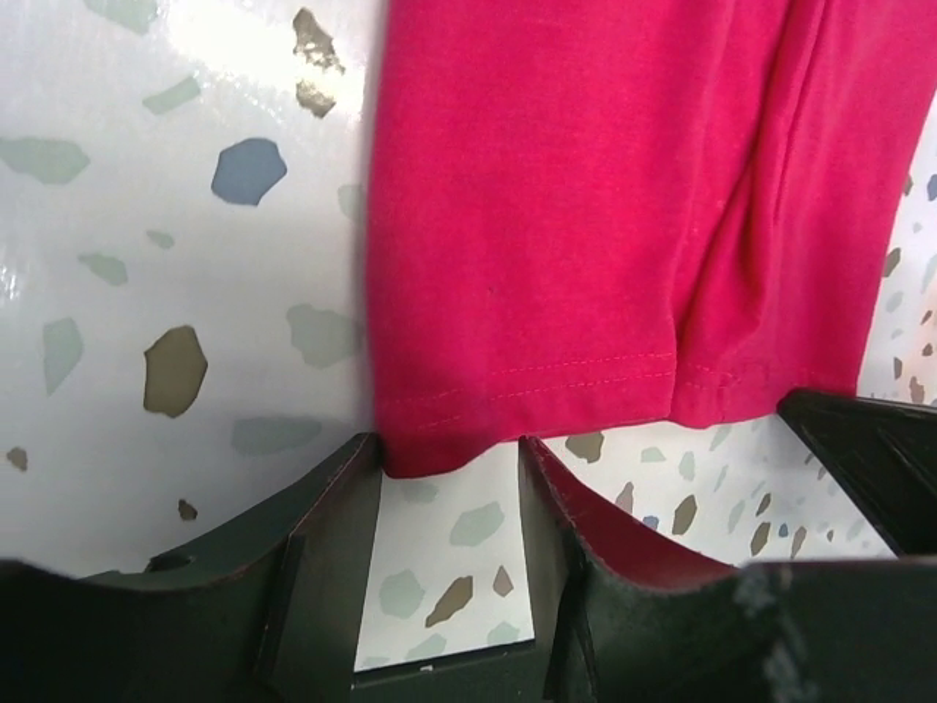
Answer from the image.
[INFO] L/R of the crimson-pink t-shirt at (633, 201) w.r.t. gripper: Right.
[INFO] the crimson-pink t-shirt depth value: 16.8 cm.
